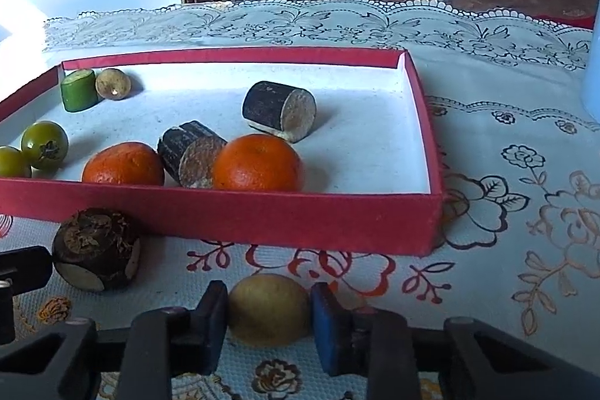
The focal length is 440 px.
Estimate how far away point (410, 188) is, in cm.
22.2
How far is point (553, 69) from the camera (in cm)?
37.1
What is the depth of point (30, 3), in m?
0.808
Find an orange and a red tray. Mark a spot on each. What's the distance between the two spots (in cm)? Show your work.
Orange: pixel (256, 161), depth ~ 19.7 cm
Red tray: pixel (370, 150), depth ~ 25.7 cm
Gap in the image plane ~ 6.7 cm
Depth gap = 25.7 - 19.7 = 6.0 cm
Straight-line distance = sqrt(gap in the image plane**2 + depth gap**2) = sqrt(6.7**2 + 6.0**2) = 9.0 cm
